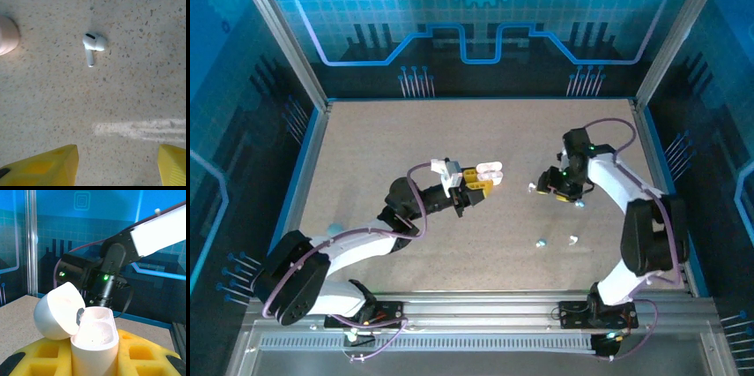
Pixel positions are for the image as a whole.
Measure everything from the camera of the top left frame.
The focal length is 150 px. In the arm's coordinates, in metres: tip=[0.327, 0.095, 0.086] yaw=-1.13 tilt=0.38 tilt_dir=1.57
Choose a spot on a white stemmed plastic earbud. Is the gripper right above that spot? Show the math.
White stemmed plastic earbud: at (92, 45)
Spot straight below the gripper: (140, 109)
Gap right in the image ≈ -0.044 m
Gap up in the image ≈ 0.063 m
Image right, in the arm's axes = (cos(yaw), sin(yaw)) = (cos(-1.13), sin(-1.13)) = (0.427, -0.904)
Image up, in the arm's axes = (-sin(yaw), cos(yaw)) = (0.904, 0.427)
Move = gap right × image right + gap up × image up = -0.044 × (0.427, -0.904) + 0.063 × (0.904, 0.427) = (0.038, 0.067) m
Goal = tip + move = (0.327, 0.095) + (0.038, 0.067) = (0.365, 0.162) m
Length of the move = √(0.038² + 0.067²) = 0.077 m
Lined up (within 0.02 m)? 0.077 ≥ 0.02, so no
